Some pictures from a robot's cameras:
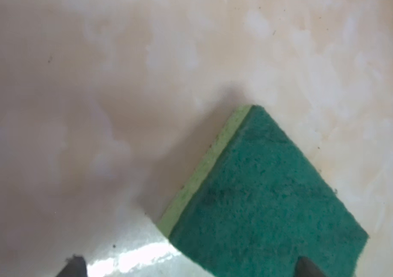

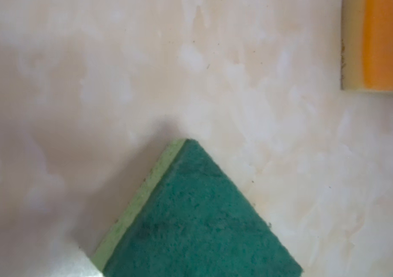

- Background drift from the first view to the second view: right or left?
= left
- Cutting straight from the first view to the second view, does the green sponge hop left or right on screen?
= left
